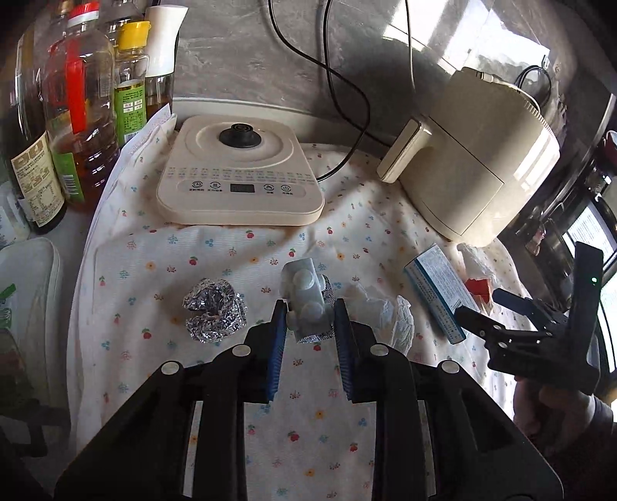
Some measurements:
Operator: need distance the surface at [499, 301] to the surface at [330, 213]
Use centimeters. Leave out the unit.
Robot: 23.7
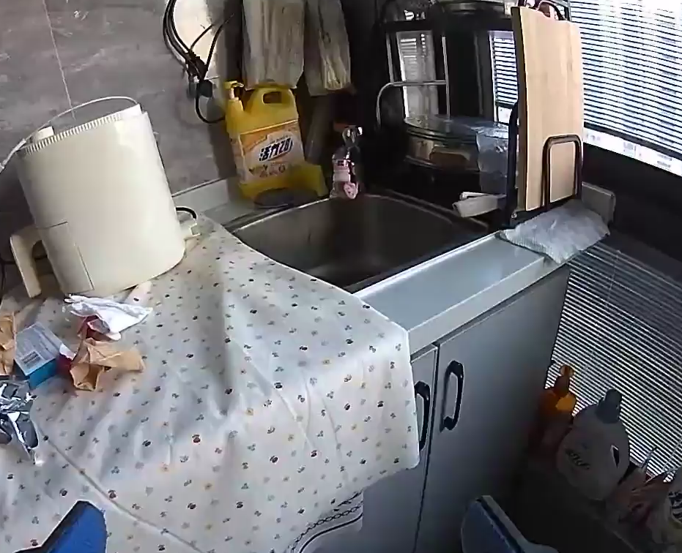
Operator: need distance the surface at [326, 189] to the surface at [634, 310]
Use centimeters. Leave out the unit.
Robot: 64.1
